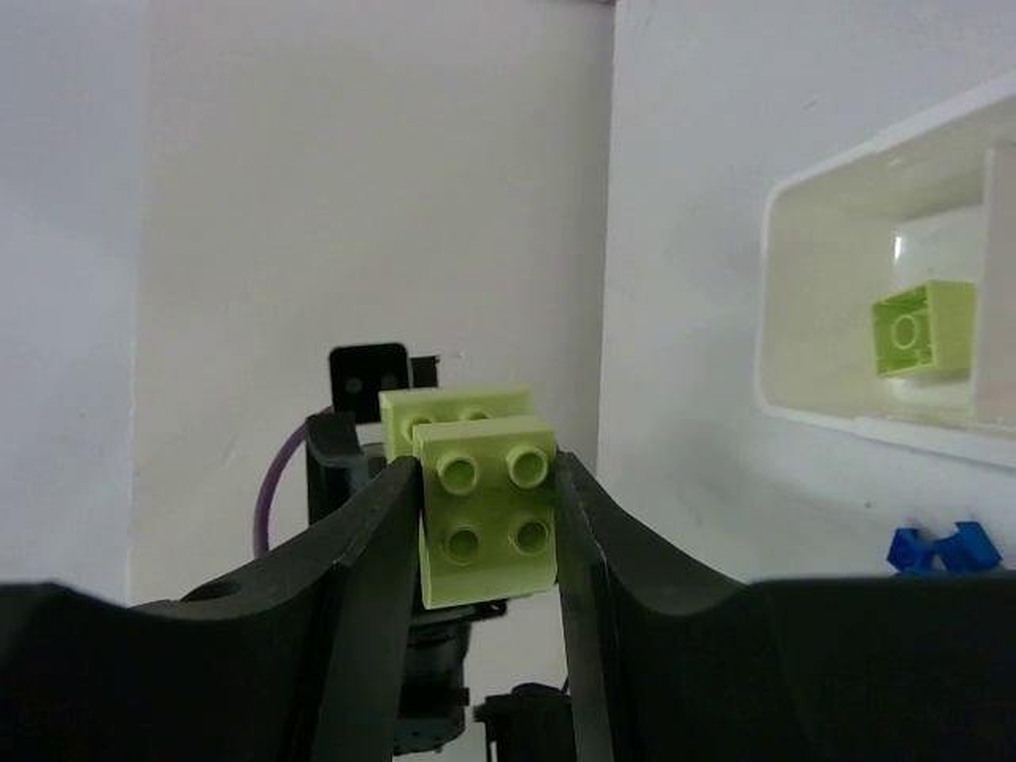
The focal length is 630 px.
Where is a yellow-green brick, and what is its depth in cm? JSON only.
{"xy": [488, 469], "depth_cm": 14.1}
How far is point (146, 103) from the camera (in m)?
0.718
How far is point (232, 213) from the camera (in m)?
0.738
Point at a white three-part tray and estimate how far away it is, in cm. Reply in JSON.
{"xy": [908, 210], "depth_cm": 25.2}
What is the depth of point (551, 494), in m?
0.144
